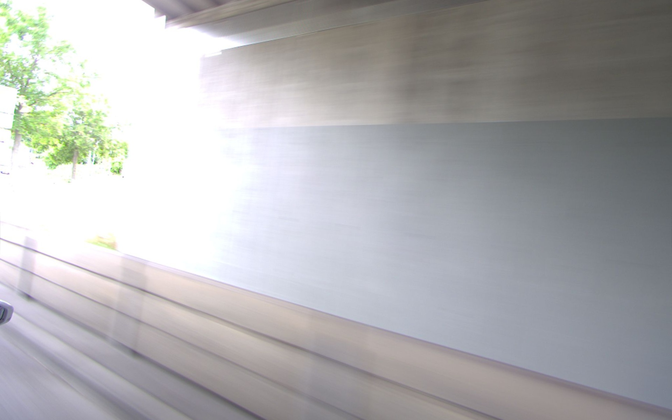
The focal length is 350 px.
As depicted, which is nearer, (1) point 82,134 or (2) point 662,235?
(2) point 662,235

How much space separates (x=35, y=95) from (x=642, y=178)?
24864 millimetres

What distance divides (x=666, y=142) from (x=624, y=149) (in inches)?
11.8

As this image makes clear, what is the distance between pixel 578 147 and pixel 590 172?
0.27 meters

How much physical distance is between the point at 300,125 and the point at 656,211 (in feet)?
13.9

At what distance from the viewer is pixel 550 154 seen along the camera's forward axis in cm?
358

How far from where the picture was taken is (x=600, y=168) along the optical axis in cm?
338

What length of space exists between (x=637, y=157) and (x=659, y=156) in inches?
6.2

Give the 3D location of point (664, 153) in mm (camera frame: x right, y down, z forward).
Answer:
(2996, -583, 3163)

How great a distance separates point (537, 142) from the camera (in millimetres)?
3667

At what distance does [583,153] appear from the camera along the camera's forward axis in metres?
3.46

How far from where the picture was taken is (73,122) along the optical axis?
2889cm

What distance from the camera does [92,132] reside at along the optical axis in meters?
31.9

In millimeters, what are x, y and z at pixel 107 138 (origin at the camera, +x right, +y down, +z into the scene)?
(-19839, -6758, 29841)

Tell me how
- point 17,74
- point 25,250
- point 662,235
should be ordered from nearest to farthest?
point 662,235
point 25,250
point 17,74

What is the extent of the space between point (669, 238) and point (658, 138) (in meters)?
0.90

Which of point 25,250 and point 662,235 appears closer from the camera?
point 662,235

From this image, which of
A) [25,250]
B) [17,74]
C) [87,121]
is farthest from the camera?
[87,121]

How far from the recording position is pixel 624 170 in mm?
3271

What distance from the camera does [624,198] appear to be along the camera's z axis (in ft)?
10.8

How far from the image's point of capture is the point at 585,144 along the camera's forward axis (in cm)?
345

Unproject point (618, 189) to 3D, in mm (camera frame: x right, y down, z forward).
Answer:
(2692, -275, 3301)
